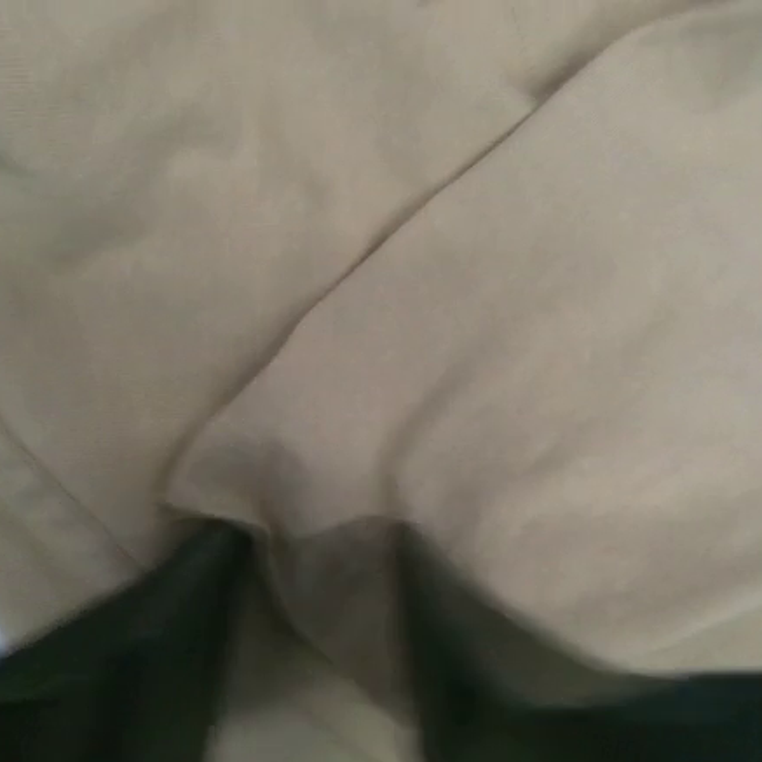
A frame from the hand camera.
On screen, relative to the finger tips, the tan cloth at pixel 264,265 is higher.
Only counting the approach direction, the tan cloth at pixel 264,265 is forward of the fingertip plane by 3.8 centimetres.
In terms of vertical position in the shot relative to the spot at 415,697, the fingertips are further up.
